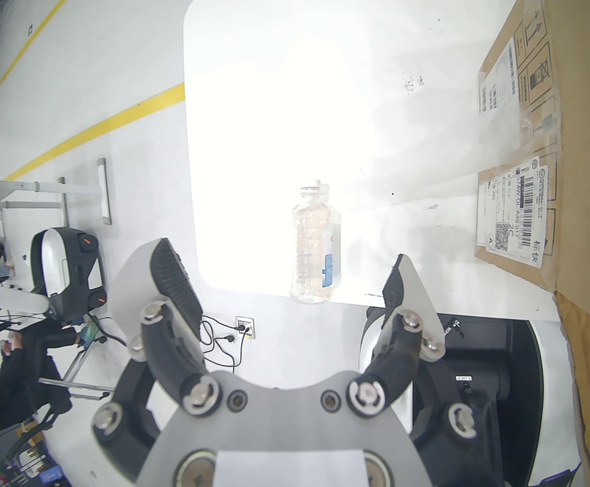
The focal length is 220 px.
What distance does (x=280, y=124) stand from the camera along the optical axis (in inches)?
14.44

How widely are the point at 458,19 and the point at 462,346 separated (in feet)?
2.517

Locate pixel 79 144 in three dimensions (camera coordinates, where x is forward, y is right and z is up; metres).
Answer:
(1.535, -1.548, 0.753)

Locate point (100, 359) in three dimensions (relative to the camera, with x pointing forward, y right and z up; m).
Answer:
(1.819, -1.630, -0.998)

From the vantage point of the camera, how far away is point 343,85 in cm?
32.5

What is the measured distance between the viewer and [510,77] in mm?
174

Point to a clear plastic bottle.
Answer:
(315, 249)

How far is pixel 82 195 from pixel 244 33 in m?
1.878

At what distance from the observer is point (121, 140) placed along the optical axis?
1353 mm

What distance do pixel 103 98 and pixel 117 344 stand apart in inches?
71.63

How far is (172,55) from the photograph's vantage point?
1.157 m

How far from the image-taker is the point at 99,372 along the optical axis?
1.847 m

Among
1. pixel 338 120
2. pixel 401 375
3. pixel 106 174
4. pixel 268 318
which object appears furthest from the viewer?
pixel 106 174

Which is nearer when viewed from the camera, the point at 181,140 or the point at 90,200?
the point at 181,140

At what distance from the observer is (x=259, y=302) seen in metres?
1.114

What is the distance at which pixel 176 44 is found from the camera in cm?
114.1

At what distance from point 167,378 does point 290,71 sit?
0.440 metres

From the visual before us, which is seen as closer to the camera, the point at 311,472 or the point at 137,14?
the point at 311,472
